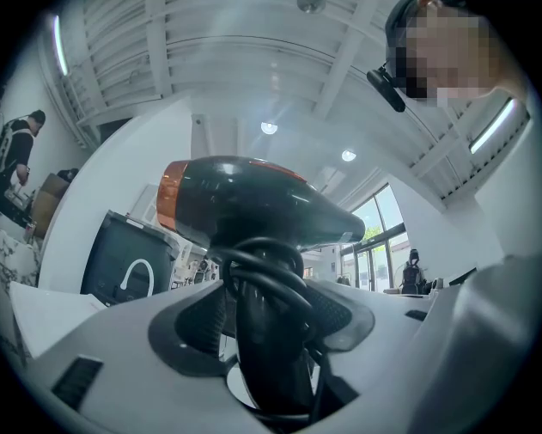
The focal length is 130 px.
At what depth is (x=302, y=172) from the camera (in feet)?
17.855

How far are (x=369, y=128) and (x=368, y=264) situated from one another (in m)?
4.899

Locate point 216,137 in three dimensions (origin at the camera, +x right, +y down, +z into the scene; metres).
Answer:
(-2.312, -3.447, 4.796)

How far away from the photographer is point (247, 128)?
4.438 meters

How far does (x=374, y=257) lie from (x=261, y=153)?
617.4 cm

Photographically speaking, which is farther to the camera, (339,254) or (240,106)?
(339,254)

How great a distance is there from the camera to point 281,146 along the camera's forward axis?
4.781 metres

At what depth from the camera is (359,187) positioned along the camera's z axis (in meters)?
4.907

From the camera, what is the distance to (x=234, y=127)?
4.501m

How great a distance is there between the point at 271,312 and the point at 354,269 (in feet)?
20.599

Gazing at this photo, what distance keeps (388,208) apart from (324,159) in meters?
3.104

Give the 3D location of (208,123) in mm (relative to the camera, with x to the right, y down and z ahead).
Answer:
(-2473, -3734, 4166)

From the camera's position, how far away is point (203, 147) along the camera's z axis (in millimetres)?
5083

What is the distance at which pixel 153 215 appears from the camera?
1682 mm

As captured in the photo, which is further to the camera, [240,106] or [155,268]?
[240,106]

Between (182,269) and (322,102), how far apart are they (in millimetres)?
4250

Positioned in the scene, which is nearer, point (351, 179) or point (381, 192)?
point (381, 192)

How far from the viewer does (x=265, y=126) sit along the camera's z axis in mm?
3499

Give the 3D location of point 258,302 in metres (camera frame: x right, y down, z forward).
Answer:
(-0.010, 0.069, 0.092)

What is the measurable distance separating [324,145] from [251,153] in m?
3.041

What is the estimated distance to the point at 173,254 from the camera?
80.0cm

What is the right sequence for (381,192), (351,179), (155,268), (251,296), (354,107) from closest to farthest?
(251,296) → (155,268) → (354,107) → (381,192) → (351,179)

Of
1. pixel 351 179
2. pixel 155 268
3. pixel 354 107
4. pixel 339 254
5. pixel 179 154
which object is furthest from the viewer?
pixel 339 254
